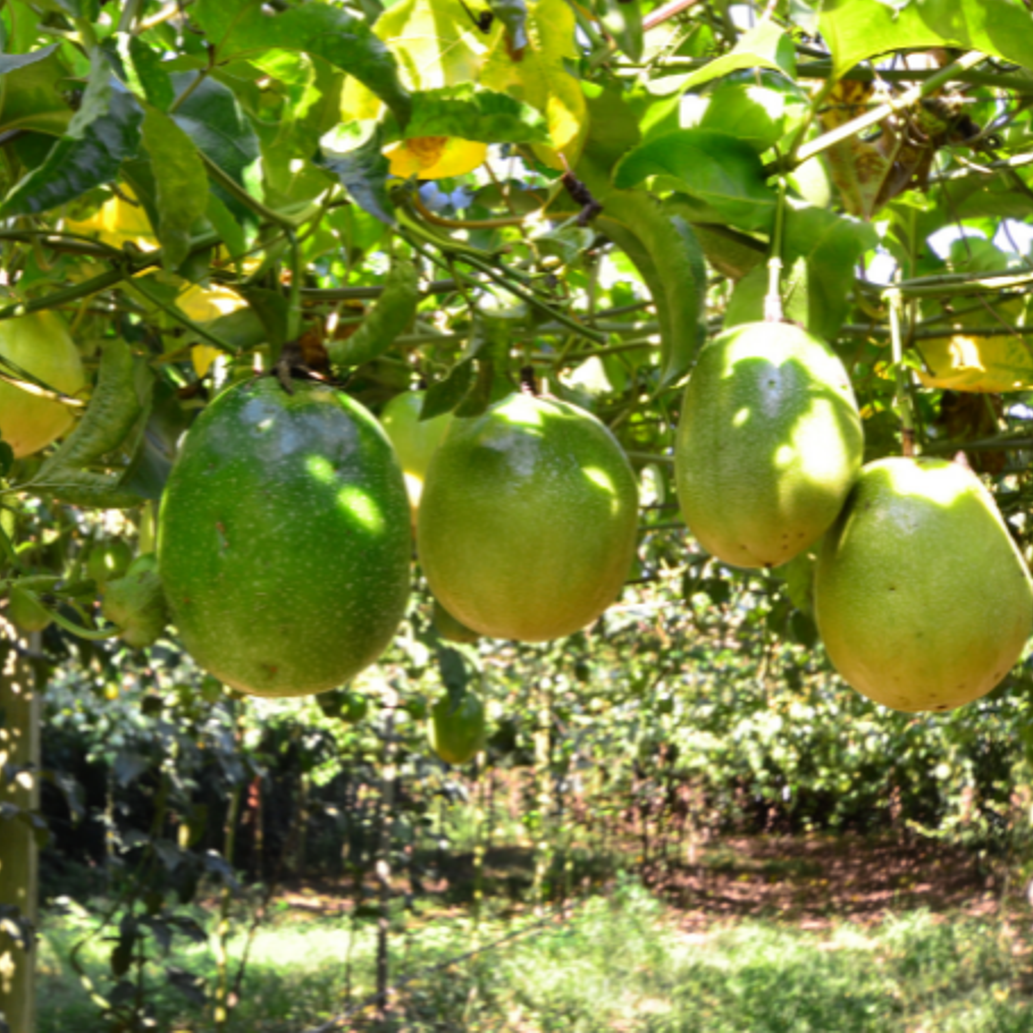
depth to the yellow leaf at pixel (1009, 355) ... 64 cm
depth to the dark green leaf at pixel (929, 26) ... 44 cm
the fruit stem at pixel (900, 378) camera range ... 52 cm
